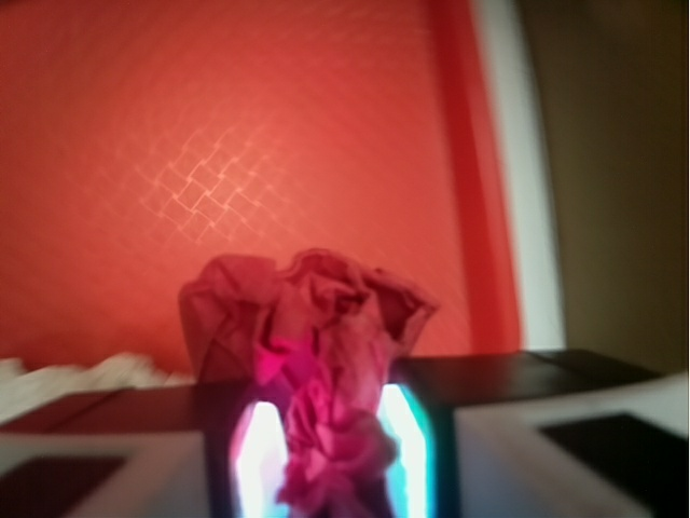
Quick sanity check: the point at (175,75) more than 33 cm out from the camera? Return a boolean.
False
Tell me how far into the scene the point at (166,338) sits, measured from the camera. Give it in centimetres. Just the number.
13.9
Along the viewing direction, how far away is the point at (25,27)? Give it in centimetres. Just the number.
11.6
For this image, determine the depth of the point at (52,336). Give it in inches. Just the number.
5.0
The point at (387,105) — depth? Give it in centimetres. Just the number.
16.2
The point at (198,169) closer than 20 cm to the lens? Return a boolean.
True
